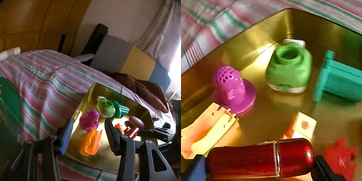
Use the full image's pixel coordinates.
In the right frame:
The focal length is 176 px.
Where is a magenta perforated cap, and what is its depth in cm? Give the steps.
Pixel: (231, 88)
Edge pixels: (212, 77), (253, 103)
Size in pixels = sqrt((253 - 212)^2 + (103 - 77)^2) = 49 px
True size: about 5.6 cm
Distance from the camera = focal length * true size / size in pixels = 176 * 5.6 / 49 = 20.1 cm
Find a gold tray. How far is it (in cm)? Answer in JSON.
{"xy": [345, 41], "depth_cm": 19.8}
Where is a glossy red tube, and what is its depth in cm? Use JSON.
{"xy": [260, 159], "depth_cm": 10.3}
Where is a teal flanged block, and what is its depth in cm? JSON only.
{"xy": [342, 79], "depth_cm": 16.5}
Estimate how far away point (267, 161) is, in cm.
10.2
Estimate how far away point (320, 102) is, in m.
0.195
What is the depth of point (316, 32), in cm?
22.6
